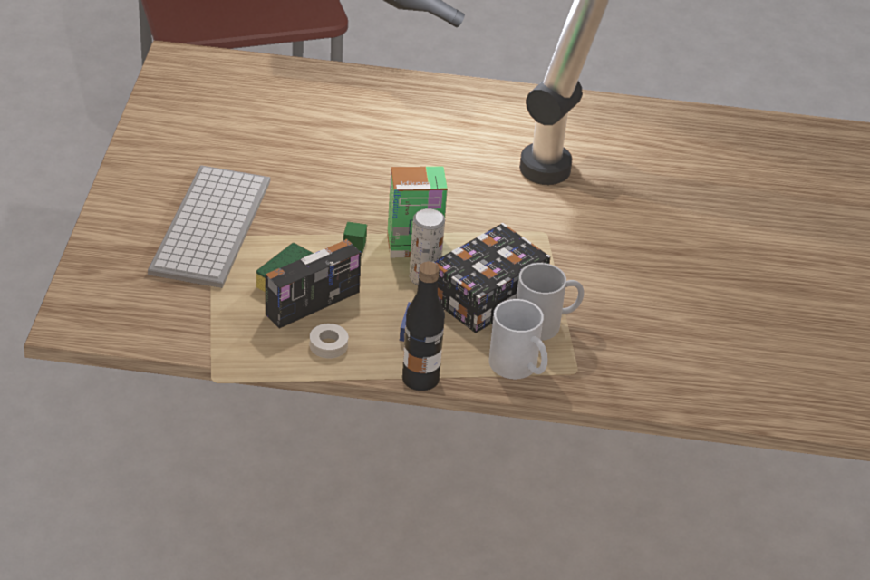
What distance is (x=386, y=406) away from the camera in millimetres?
3762

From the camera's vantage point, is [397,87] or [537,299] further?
[397,87]

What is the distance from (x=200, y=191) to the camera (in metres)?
3.145

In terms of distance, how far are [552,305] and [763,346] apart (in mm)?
368

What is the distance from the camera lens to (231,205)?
10.242 feet

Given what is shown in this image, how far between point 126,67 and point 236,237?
5.662 feet

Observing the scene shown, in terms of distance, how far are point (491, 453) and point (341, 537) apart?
15.24 inches

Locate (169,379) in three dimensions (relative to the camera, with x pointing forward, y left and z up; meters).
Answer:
(3.784, 0.563, -0.189)

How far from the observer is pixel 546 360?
280.2 cm

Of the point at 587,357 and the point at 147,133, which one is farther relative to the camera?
the point at 147,133

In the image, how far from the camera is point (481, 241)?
2.990 metres

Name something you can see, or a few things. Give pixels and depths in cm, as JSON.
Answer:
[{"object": "mug", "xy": [517, 340], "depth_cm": 280.2}]

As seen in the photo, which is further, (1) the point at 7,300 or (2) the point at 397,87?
(1) the point at 7,300

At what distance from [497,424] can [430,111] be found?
72.4 cm

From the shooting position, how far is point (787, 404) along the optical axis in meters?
2.853

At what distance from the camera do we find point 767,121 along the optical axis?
344.3 cm

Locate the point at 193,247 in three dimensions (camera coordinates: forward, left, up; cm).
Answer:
(302.8, 41.0, 7.2)

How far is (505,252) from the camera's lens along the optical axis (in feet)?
9.750
